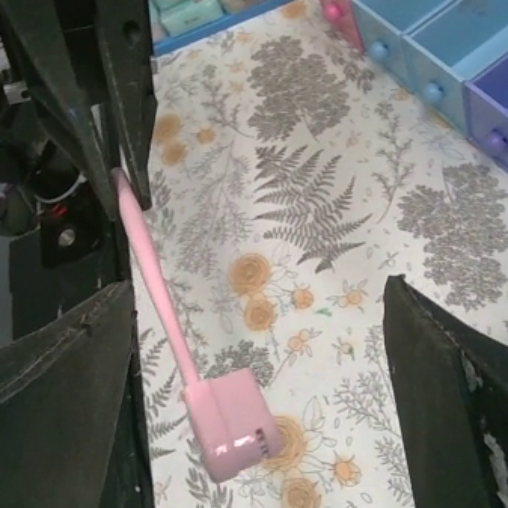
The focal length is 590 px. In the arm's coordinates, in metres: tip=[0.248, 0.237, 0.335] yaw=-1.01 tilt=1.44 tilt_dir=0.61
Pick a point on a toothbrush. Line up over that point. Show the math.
Toothbrush: at (231, 421)
Spot straight below the gripper: (409, 478)
Offset right in the image ≈ -0.017 m
Offset up in the image ≈ -0.025 m, ignoring height (the point only appears above the landing spot because of the viewpoint)
Image right, in the arm's axes = (cos(yaw), sin(yaw)) = (cos(-1.01), sin(-1.01)) = (0.532, -0.847)
Image up, in the arm's axes = (-sin(yaw), cos(yaw)) = (0.847, 0.532)
Move = offset right × image right + offset up × image up = -0.017 × (0.532, -0.847) + (-0.025) × (0.847, 0.532) = (-0.030, 0.001) m
Target = tip + move = (0.248, 0.237) + (-0.030, 0.001) = (0.218, 0.238) m
Distance to move = √((-0.030)² + 0.001²) = 0.030 m
Lined up before the move (within 0.02 m)? 0.030 ≥ 0.02, so no
